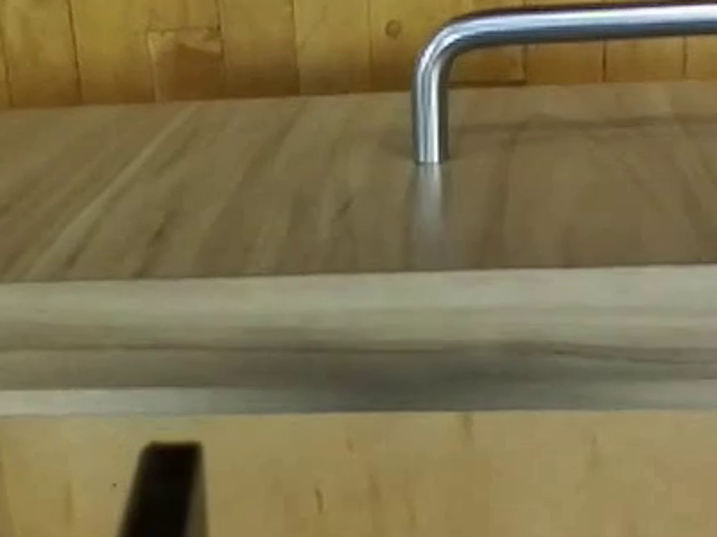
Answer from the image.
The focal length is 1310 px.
- What's the camera's distance to the spot at x=106, y=22?
- 101.2 centimetres.
- Please report the distance between the lens and the spot at x=180, y=477.
- 14.5 centimetres.
- ok so the spot at x=316, y=444 and the spot at x=294, y=72, which one is further away from the camera in this shot
- The spot at x=294, y=72.
- Let me know the depth of the spot at x=278, y=283.
- 23.1 centimetres.
- Now determine: the spot at x=113, y=292 or the spot at x=420, y=505, which is farther from the camera?
- The spot at x=420, y=505.
